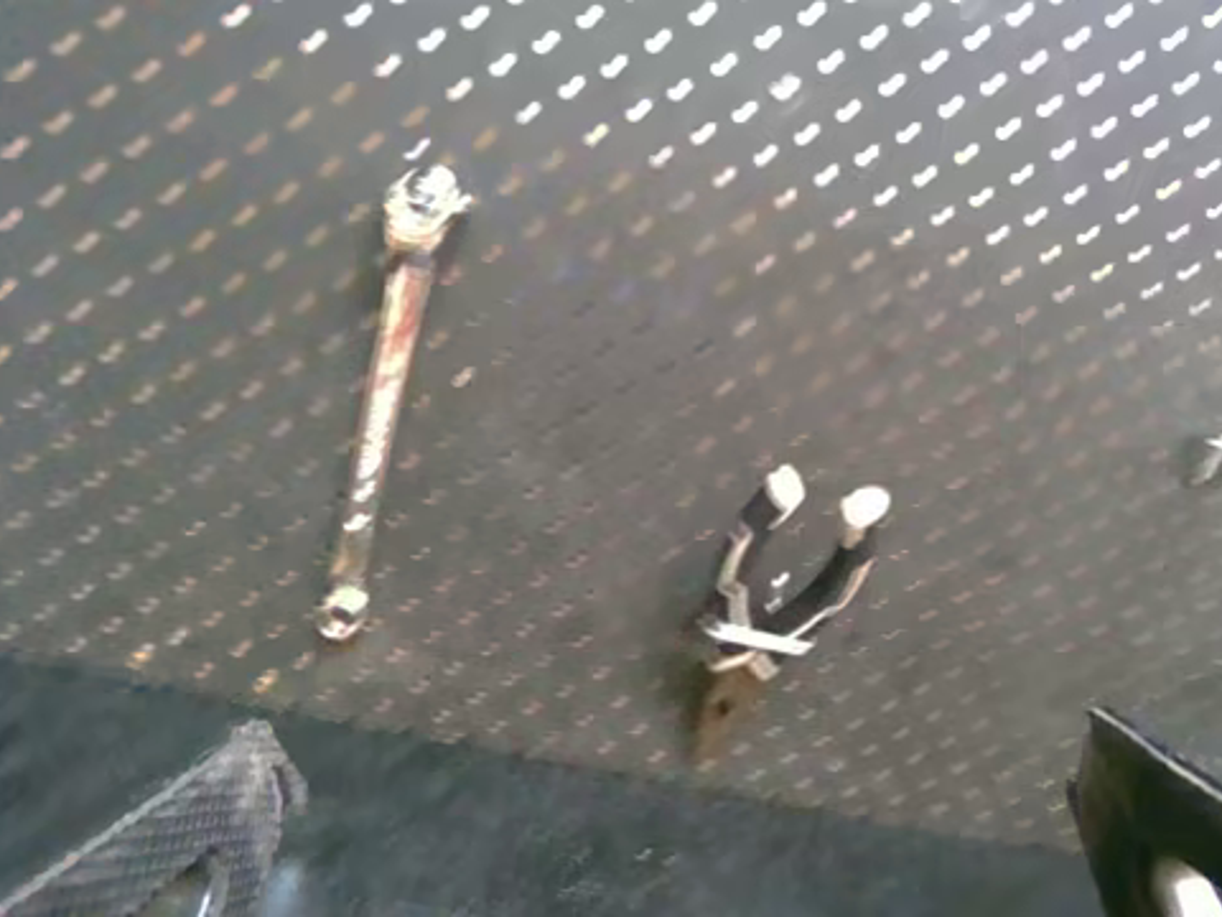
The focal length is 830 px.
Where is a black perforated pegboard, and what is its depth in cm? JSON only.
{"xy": [938, 250], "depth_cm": 32.7}
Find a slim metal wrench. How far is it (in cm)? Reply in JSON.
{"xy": [428, 199], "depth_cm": 29.4}
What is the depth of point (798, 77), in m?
0.303
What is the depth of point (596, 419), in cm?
33.9
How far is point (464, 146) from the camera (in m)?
0.300
